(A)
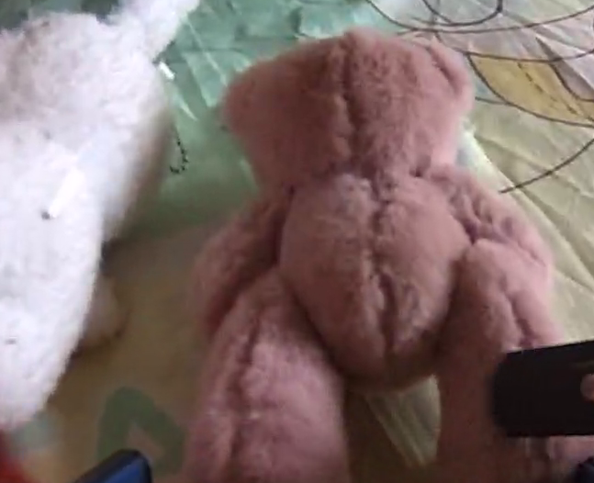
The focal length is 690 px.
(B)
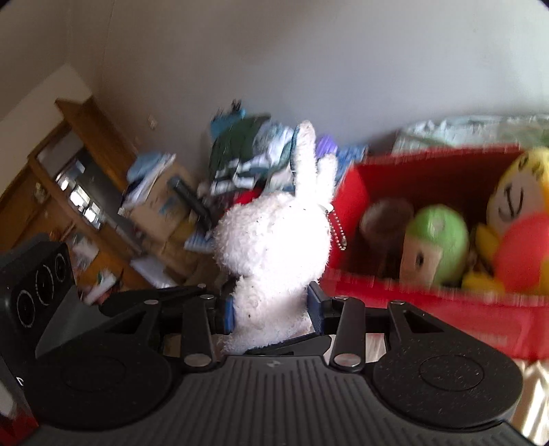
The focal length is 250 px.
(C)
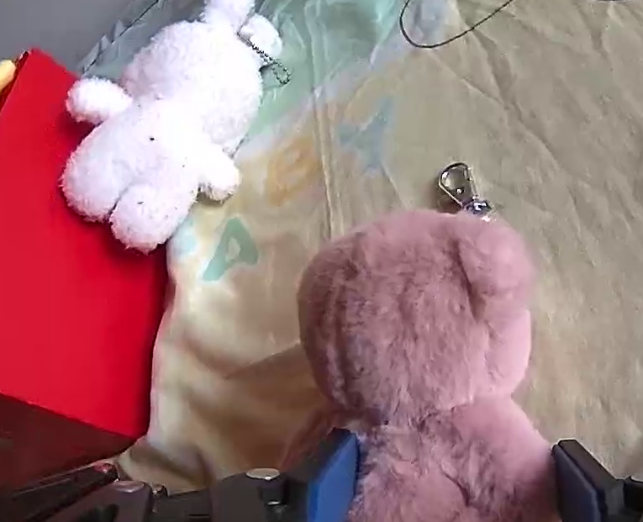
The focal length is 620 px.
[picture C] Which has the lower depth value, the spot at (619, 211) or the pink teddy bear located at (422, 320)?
The pink teddy bear located at (422, 320).

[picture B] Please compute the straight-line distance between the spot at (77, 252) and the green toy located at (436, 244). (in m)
2.845 m.

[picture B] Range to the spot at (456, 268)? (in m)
0.183 m.

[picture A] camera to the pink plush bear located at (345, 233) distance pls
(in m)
0.168 m.

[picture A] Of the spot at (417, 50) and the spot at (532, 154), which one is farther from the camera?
The spot at (532, 154).

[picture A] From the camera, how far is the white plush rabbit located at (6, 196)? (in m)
0.156 m.

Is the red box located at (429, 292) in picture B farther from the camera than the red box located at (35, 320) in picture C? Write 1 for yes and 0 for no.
0

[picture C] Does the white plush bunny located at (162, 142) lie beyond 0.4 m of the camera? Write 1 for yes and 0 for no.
0

